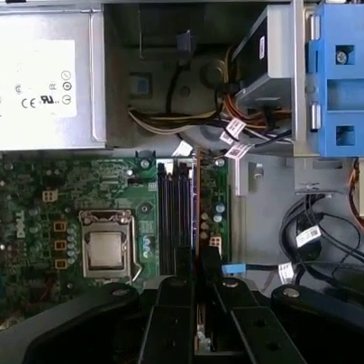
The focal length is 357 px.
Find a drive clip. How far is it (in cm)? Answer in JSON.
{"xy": [350, 76], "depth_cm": 18.9}
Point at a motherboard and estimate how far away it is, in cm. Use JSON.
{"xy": [32, 213], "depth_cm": 33.8}
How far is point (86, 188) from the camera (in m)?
0.346
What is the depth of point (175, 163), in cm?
33.8
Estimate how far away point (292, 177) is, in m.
0.364
